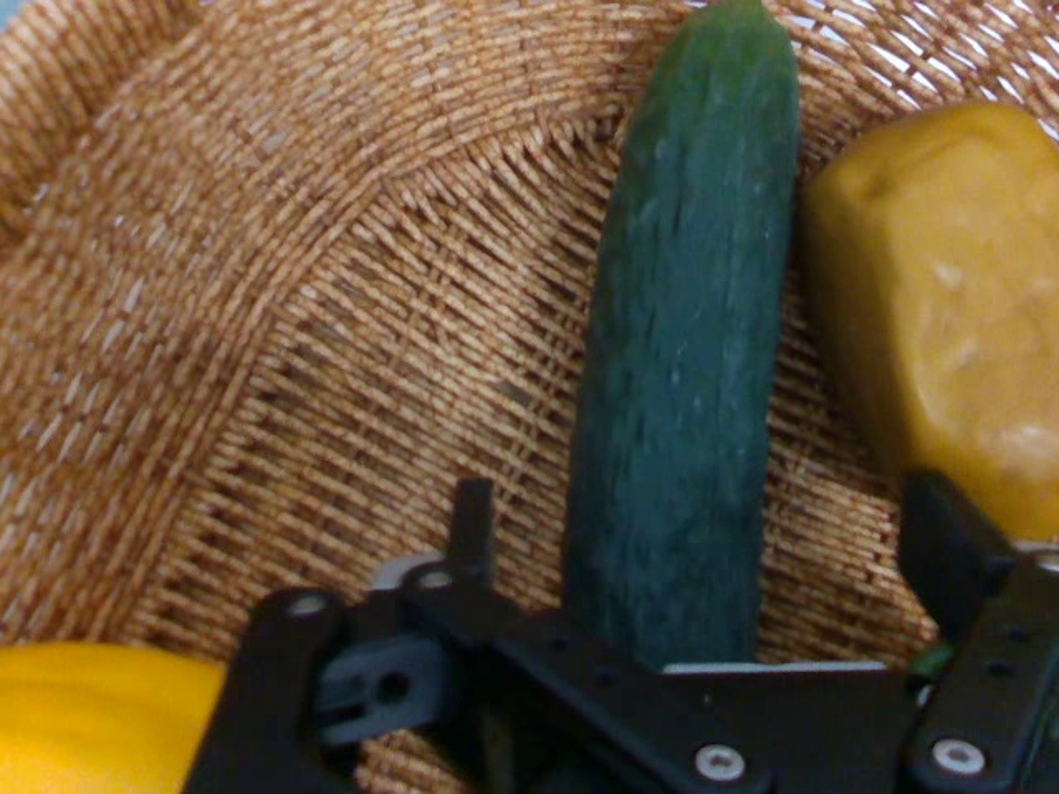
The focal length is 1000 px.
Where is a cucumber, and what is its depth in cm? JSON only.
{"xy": [697, 364], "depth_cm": 19.3}
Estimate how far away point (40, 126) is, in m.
0.165
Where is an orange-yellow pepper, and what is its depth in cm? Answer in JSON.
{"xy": [942, 315], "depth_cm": 19.0}
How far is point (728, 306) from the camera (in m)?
0.196
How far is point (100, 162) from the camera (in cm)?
18.2
